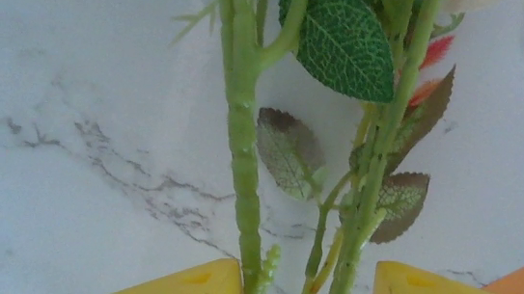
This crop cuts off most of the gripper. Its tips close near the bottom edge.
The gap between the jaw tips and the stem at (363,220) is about 2.0cm.
